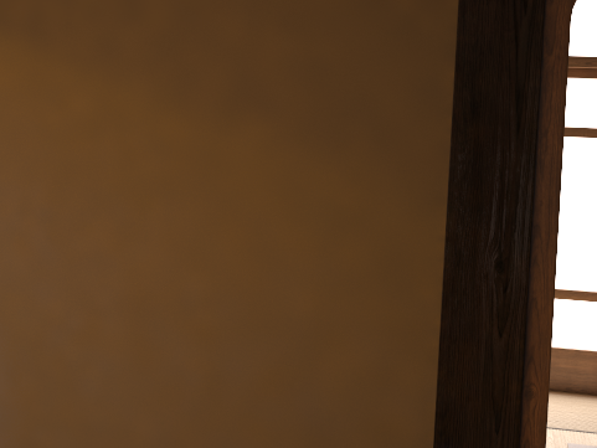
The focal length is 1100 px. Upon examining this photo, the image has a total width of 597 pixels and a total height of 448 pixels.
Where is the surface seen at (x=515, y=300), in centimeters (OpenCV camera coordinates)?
(54, 19, 280)

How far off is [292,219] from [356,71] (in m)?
0.42

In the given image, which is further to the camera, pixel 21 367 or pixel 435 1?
pixel 21 367

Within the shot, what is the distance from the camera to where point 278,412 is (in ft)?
9.65

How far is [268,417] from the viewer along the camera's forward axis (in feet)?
9.67

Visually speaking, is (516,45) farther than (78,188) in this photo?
No

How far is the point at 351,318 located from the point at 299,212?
31 centimetres

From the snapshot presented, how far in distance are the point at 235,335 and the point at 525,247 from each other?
79 cm

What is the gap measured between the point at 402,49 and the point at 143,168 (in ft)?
2.52

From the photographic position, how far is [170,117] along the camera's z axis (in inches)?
116

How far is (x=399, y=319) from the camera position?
2.87 meters

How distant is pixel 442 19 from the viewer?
2806mm

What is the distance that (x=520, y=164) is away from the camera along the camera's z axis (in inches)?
110

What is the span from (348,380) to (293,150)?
62cm

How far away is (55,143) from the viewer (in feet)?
9.92

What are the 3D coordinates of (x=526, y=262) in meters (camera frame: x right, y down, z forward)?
(0.57, 0.09, 2.79)

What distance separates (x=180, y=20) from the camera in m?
2.94

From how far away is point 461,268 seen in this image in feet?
9.26

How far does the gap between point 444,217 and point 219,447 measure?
864mm

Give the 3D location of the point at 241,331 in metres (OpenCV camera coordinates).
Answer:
(-0.15, 0.29, 2.95)

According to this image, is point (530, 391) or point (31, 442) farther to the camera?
point (31, 442)
